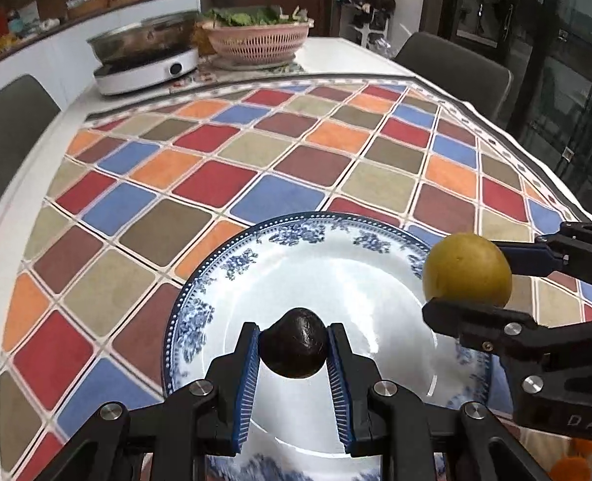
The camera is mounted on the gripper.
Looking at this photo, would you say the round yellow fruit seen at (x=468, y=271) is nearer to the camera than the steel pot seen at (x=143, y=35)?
yes
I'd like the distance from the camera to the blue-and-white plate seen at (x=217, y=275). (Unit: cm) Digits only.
21
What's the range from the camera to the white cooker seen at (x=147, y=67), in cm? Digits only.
47
